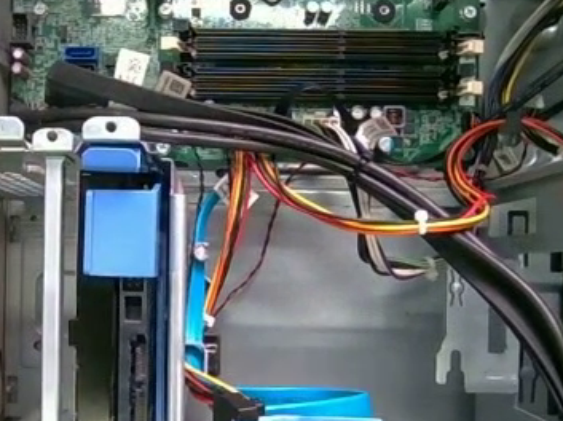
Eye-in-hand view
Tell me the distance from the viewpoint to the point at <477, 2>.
~35.4 cm.
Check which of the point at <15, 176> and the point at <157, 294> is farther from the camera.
The point at <15, 176>.
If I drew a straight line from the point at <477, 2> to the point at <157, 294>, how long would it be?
~25.1 cm.
